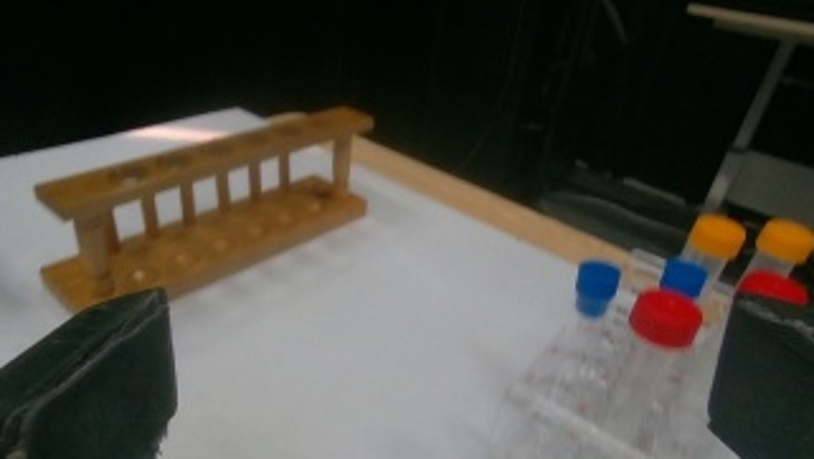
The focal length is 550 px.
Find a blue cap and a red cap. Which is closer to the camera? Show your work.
Blue cap: pixel (599, 275), depth ≈ 21.3 cm
Red cap: pixel (668, 315), depth ≈ 17.7 cm
Depths: 17.7 < 21.3
Answer: red cap
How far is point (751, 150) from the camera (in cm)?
147.0
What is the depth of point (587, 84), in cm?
168.1
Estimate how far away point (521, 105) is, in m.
1.590
